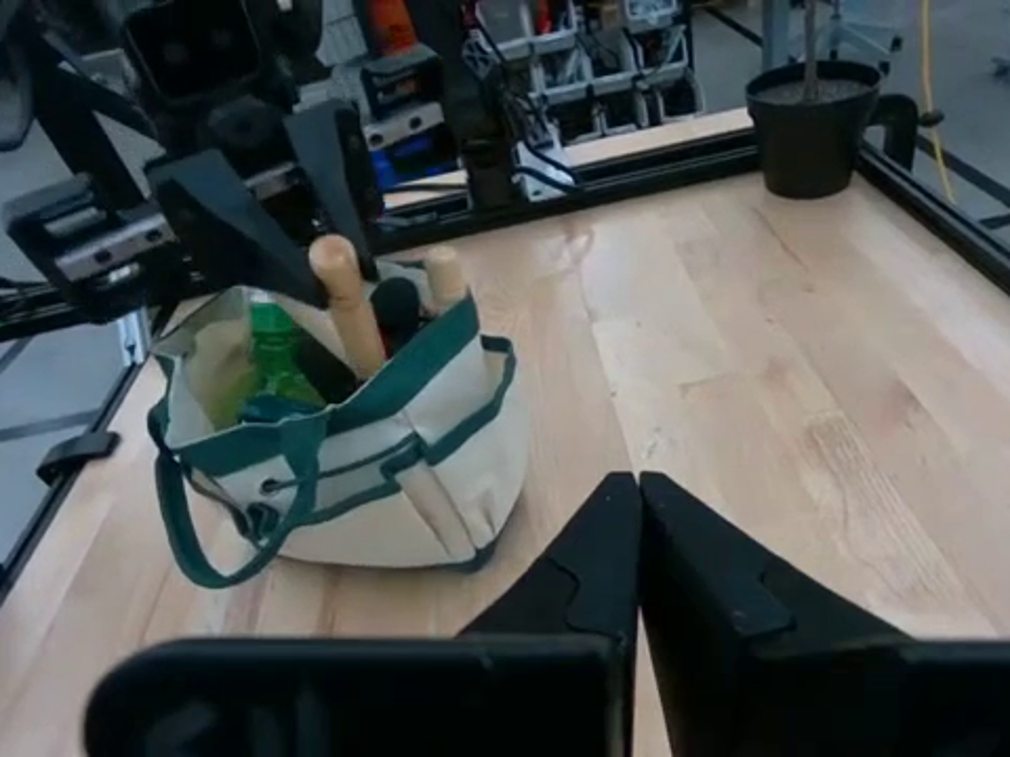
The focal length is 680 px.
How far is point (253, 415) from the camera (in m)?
0.31
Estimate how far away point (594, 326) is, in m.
0.56
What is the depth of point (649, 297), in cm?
57.8
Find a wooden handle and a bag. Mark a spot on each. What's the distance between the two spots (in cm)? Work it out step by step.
Wooden handle: pixel (335, 263), depth ≈ 23.8 cm
Bag: pixel (377, 482), depth ≈ 32.0 cm
Gap across the image ≈ 8.8 cm
Depth gap = 32.0 − 23.8 = 8.2 cm
Straight-line distance = √(gap across the image² + depth gap²) = √(8.8² + 8.2²) = 12.0 cm
